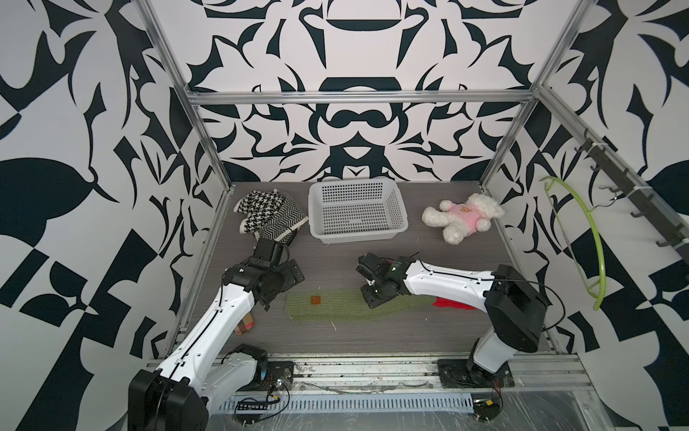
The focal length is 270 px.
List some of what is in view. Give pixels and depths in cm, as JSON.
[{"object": "white plastic basket", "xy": [339, 213], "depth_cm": 111.3}]
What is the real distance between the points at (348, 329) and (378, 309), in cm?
11.2
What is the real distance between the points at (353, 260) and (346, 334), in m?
0.255
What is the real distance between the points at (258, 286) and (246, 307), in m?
0.047
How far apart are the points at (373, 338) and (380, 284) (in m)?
0.223
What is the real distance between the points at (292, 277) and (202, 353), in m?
0.311
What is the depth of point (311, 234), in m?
0.931
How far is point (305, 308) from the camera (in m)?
0.862
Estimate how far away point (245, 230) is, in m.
0.952
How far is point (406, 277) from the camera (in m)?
0.593
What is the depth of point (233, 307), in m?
0.502
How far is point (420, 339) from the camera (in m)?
0.816
